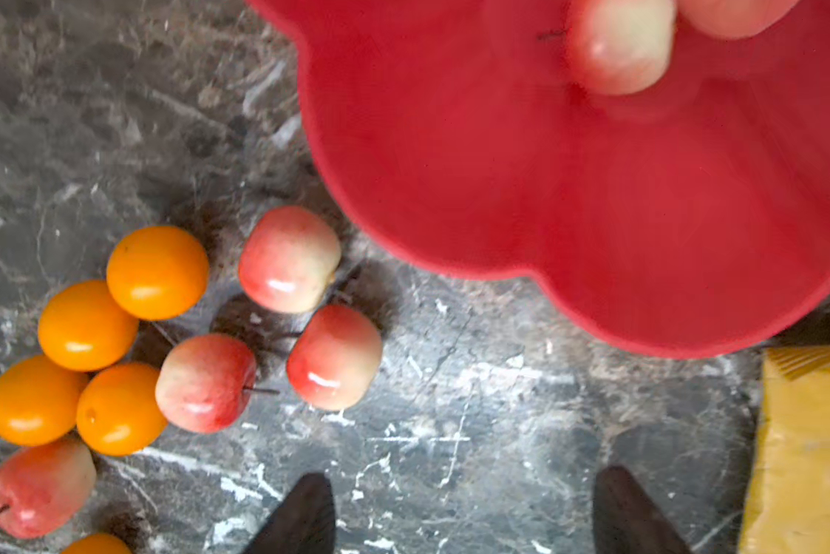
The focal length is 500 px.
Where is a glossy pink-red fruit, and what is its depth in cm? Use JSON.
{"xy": [207, 370], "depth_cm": 18.3}
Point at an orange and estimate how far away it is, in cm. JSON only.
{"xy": [157, 271], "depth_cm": 17.8}
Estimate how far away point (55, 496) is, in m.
0.204
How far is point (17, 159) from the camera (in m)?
0.202
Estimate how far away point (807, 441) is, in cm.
18.5
